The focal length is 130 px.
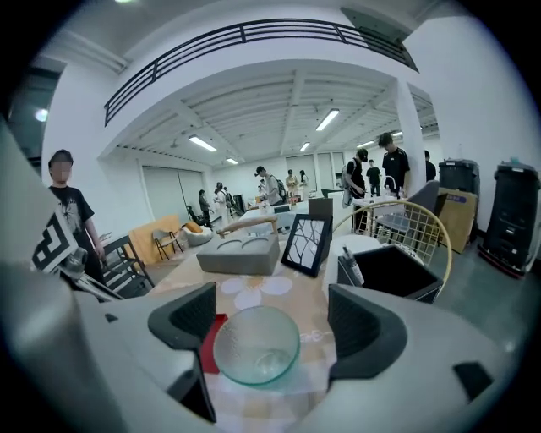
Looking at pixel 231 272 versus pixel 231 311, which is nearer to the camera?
pixel 231 311

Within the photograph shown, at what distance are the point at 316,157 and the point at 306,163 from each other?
0.526 meters

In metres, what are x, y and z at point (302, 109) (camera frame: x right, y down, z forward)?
(0.736, -2.618, 2.404)

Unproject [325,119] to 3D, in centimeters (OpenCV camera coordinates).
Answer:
(131.6, -242.4, 245.5)

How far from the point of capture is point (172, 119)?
5.463ft

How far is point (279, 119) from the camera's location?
2.757 meters

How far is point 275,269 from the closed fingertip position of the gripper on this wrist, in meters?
0.244

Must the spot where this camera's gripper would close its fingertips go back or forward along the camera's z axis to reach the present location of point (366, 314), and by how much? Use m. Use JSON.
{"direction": "back", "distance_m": 0.065}

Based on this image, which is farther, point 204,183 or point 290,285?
point 204,183

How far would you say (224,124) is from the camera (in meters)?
2.510

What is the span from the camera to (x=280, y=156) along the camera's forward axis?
519.8 cm

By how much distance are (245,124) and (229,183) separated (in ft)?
9.444

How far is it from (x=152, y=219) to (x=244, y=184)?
144.10 inches

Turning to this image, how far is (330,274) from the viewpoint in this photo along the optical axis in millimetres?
189

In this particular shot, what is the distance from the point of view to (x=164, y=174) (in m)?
3.041

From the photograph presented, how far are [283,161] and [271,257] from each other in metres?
5.614

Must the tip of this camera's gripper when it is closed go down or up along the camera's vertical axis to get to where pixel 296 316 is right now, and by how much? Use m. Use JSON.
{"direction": "down", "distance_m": 0.113}

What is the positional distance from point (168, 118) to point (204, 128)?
0.880 metres

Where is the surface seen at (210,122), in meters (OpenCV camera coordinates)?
(-1.330, -2.160, 2.237)

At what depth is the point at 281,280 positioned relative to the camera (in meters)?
0.290

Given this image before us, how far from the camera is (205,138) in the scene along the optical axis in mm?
2832

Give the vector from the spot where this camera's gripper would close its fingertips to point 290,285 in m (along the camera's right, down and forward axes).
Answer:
(0.051, 0.092, 0.161)

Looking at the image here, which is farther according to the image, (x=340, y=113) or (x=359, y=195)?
(x=340, y=113)

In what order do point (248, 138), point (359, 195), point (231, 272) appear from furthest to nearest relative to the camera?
point (248, 138) > point (359, 195) > point (231, 272)

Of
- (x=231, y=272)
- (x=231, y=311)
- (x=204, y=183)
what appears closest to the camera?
(x=231, y=311)

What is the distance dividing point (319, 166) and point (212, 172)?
15.978ft

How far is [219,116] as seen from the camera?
2121 millimetres
